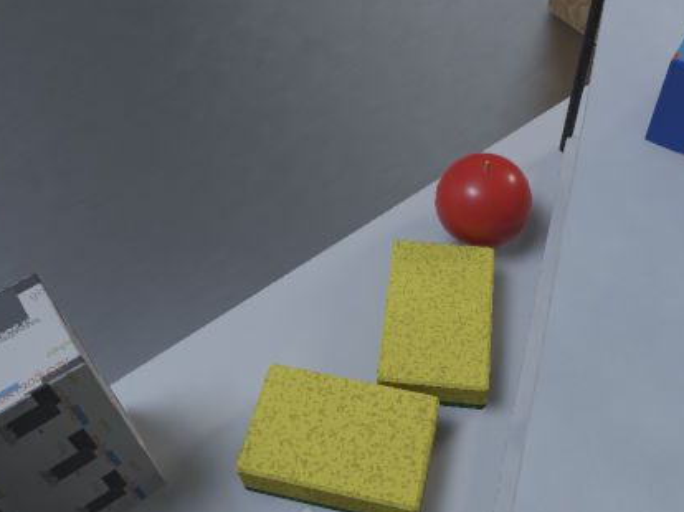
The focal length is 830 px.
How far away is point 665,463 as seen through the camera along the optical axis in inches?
9.18

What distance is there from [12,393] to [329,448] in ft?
0.601

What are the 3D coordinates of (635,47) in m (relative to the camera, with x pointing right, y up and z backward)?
(0.118, 0.084, -0.327)

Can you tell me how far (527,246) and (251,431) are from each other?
23.9 centimetres

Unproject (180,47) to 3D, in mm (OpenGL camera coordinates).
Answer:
(-343, 445, -1762)

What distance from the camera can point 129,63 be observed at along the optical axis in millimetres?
1742

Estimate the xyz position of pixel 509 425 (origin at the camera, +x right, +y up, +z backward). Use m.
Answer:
(0.105, -0.106, -0.524)

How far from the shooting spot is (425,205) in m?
0.624

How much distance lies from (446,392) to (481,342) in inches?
1.50

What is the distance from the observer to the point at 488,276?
55.0 cm

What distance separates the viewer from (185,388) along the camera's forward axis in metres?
0.553

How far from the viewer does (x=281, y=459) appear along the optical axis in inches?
19.11

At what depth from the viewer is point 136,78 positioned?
1716mm

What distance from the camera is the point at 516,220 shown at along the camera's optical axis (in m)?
0.561

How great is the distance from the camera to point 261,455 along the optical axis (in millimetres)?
488
